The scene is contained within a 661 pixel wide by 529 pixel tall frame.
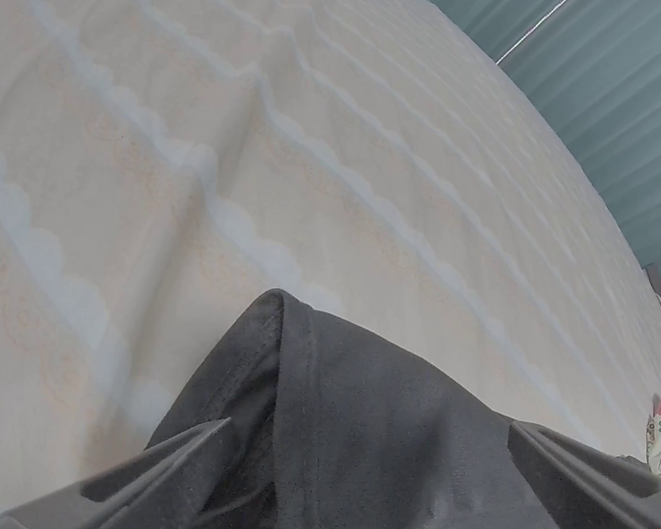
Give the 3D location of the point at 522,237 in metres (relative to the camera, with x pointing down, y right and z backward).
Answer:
(-0.030, 0.195, -0.267)

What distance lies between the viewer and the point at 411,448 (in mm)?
110

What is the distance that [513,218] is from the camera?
276 millimetres

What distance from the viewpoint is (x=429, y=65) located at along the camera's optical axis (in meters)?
0.38

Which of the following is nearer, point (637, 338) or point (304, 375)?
point (304, 375)

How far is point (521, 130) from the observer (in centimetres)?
49.3

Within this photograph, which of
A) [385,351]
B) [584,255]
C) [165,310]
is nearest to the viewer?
[165,310]

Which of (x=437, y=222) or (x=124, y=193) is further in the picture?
(x=437, y=222)

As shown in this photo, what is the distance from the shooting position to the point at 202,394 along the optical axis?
3.56 inches

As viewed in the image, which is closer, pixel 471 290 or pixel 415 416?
pixel 415 416

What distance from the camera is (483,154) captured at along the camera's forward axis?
30.9 cm

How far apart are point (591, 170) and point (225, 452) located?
1641mm

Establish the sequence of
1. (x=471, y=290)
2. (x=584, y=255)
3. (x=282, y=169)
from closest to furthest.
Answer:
1. (x=282, y=169)
2. (x=471, y=290)
3. (x=584, y=255)

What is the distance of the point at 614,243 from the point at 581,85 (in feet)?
2.56

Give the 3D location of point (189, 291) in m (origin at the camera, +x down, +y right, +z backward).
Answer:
(0.010, -0.055, -0.110)

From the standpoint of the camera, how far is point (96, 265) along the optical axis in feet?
0.32

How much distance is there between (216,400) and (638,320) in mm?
843

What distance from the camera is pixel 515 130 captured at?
0.46 metres

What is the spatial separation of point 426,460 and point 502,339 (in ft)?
0.37

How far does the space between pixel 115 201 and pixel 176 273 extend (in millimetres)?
43

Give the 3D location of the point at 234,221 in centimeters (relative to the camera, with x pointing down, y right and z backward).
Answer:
(-1.9, -4.3, -13.3)

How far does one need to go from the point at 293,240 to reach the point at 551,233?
1.159ft

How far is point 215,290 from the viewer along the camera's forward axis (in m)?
0.12
